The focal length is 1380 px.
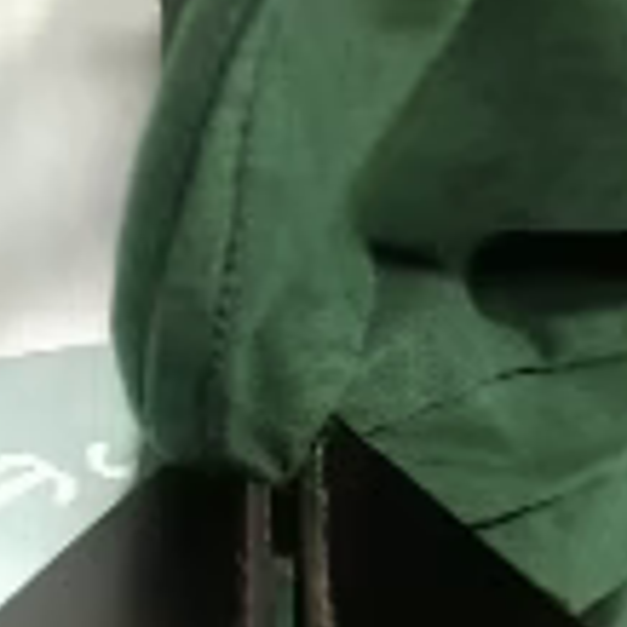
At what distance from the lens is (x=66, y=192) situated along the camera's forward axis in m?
0.196

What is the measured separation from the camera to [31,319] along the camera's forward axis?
195 millimetres

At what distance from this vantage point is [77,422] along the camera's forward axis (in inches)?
8.01

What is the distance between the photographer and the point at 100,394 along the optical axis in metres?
0.205

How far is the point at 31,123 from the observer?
19.0 centimetres

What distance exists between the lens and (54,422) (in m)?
0.201

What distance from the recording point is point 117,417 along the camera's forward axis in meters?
0.208

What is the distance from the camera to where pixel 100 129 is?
19.8cm

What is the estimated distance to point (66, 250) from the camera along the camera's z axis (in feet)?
0.647
